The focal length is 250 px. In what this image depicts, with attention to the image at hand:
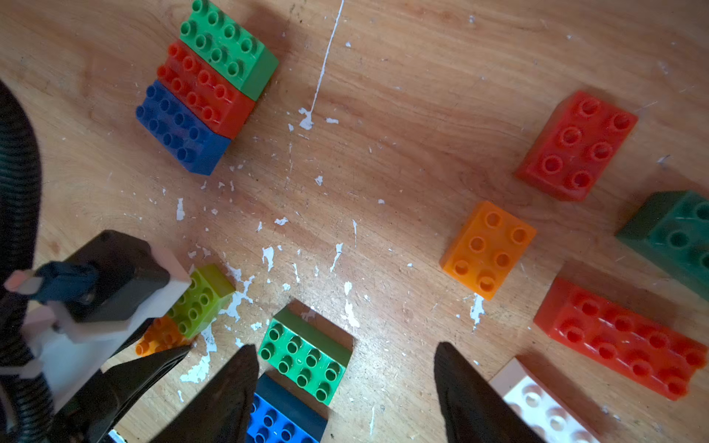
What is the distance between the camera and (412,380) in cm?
18.0

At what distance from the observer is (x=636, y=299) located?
0.15 meters

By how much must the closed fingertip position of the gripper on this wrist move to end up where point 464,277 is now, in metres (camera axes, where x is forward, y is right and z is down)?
(0.054, 0.069, -0.016)

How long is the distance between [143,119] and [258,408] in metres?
0.22

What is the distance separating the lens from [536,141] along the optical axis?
0.16 meters

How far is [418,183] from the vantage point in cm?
17.6

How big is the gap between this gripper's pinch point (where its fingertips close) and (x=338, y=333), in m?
0.10

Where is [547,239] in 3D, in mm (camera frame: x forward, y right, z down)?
(158, 127, 13)

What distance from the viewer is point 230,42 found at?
0.546 feet

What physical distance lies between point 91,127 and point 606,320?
0.44 metres

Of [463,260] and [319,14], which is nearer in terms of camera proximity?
[463,260]

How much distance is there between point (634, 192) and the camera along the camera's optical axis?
0.480 feet

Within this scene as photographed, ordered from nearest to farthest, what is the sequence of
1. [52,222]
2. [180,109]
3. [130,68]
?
1. [180,109]
2. [130,68]
3. [52,222]

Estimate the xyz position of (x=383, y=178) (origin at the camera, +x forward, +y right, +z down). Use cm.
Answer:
(18.2, 2.7, -2.6)

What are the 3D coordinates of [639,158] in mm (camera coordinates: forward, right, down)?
(145, 171, -32)

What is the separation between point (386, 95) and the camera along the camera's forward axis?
0.591ft

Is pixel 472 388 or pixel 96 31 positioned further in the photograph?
pixel 96 31

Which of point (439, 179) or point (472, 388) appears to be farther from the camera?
point (439, 179)

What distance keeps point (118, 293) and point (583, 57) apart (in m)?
0.30

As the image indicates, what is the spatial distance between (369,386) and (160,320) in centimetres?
17.9

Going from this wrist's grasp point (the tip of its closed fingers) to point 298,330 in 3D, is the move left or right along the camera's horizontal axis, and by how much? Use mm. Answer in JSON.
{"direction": "left", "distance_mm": 37}

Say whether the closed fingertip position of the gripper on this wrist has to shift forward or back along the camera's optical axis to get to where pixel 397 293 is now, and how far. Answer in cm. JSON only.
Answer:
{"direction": "forward", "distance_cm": 8.6}

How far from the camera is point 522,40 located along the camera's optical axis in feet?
0.52

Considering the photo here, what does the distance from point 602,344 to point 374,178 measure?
0.16m

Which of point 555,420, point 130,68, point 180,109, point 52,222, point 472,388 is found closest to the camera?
point 472,388

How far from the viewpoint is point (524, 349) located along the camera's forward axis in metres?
0.16

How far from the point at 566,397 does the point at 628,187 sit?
0.13 meters
